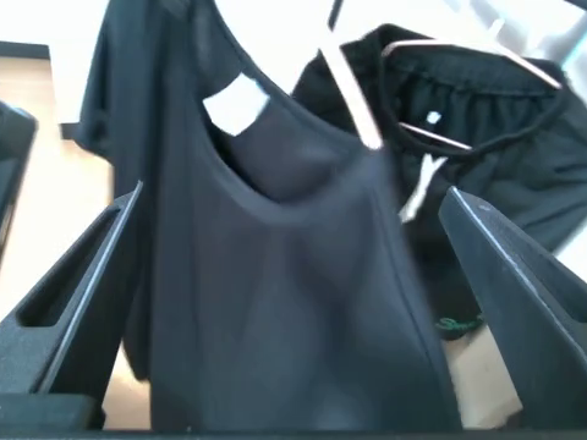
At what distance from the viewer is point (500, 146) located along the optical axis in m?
0.496

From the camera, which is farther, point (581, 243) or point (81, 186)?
point (81, 186)

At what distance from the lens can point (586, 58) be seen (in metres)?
0.493

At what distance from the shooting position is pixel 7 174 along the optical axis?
417 mm

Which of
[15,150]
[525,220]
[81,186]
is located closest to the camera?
[15,150]

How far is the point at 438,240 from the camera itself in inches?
23.52

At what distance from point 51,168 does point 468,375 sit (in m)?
1.595

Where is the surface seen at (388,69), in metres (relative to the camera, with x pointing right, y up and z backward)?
(0.121, 0.195, -0.514)

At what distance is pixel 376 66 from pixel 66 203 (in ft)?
4.389

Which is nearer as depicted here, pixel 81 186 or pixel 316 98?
pixel 316 98

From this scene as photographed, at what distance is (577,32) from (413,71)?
0.188 metres

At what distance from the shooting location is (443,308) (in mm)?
678

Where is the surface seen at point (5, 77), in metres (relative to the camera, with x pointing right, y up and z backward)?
(-1.431, 0.709, -1.844)

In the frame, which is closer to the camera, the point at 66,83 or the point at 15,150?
the point at 15,150

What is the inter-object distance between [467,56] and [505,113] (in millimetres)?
90

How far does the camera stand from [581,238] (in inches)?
22.14

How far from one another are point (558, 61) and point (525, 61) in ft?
0.267

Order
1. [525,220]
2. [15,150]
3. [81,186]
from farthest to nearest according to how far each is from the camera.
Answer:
[81,186] > [525,220] > [15,150]

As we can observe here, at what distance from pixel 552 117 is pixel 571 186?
0.357 ft

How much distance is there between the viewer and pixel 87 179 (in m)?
1.534

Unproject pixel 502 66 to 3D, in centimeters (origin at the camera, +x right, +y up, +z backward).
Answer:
(24.8, 18.4, -48.3)

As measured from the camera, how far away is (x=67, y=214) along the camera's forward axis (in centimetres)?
138.9

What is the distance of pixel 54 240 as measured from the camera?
1300 mm
